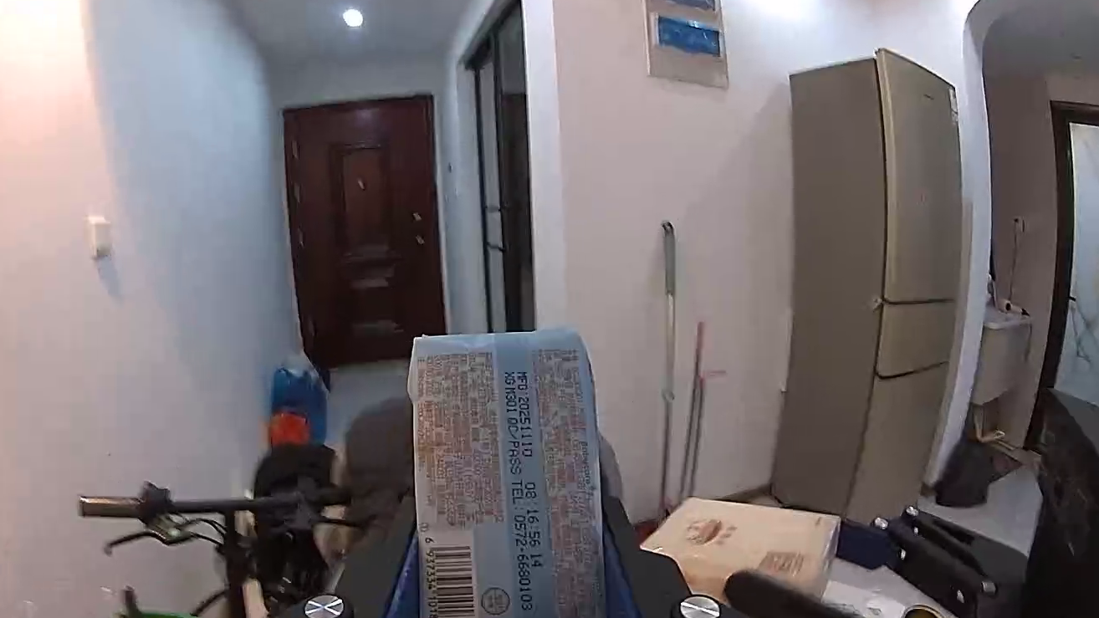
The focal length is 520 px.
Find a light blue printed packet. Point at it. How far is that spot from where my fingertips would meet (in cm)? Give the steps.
Where the fingertips would meet: at (510, 512), depth ≈ 13.1 cm
Light blue printed packet: at (504, 407), depth ≈ 11.2 cm
Ahead = object depth - fingertip depth = 11.2 - 13.1 = -1.9 cm
Right of the fingertips ≈ -0.1 cm
Down from the fingertips ≈ -2.8 cm
Straight-line distance = sqrt(ahead^2 + right^2 + down^2) = sqrt((-1.9)^2 + (-0.1)^2 + (-2.8)^2) = 3.4 cm
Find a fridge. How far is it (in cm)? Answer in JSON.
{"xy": [871, 125], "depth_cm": 118.4}
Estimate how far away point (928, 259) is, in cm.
128.4
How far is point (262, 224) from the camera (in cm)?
278.8
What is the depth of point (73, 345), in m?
0.813
